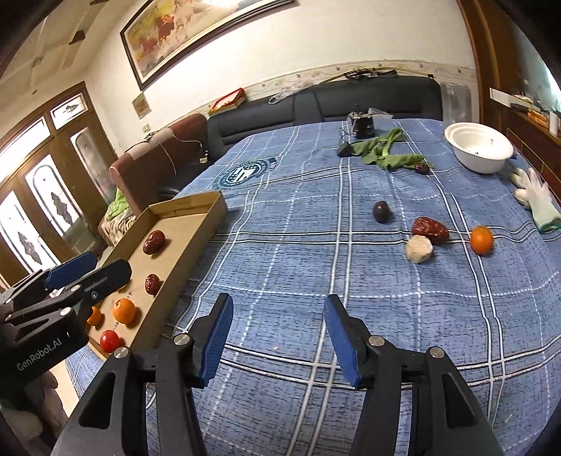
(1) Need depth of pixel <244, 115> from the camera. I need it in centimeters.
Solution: I'd say 136.5 centimeters.
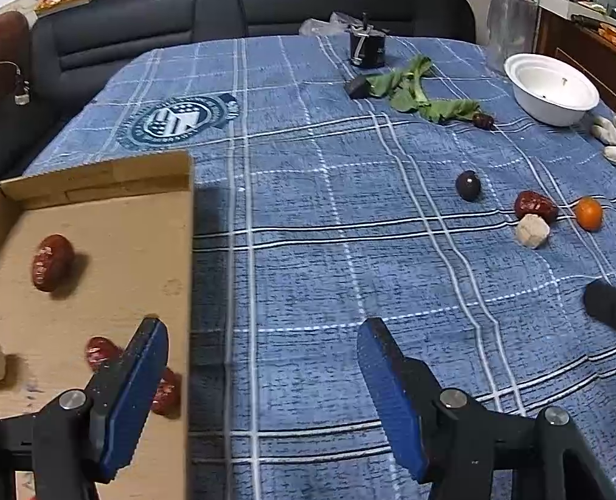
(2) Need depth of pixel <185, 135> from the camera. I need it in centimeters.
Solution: I'd say 39.1 centimeters.
